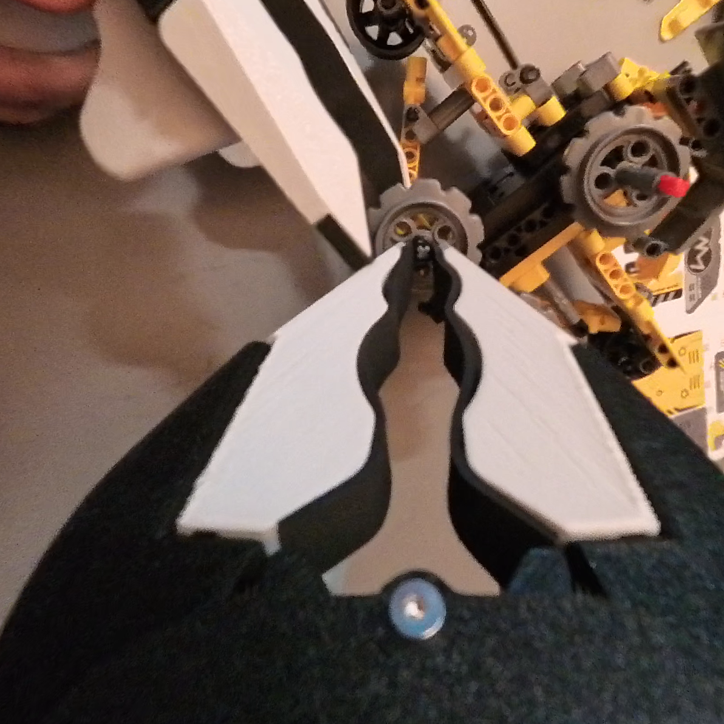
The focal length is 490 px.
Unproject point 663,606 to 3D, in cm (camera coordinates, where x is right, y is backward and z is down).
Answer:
(3.5, -5.6, 2.7)

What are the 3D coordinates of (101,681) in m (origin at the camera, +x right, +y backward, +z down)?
(-0.024, -0.056, 0.030)

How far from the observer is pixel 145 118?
0.390 feet

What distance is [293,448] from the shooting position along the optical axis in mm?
79

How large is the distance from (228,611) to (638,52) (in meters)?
0.298

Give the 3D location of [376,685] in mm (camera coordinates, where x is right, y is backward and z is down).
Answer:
(2, -51, 30)

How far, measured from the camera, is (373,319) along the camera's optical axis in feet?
0.335

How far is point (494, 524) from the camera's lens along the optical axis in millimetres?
73

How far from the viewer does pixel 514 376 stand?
0.086 meters

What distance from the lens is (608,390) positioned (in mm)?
82

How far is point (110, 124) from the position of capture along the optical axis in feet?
0.402

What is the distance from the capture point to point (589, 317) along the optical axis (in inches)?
7.64

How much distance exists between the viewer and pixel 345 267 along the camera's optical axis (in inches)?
9.33
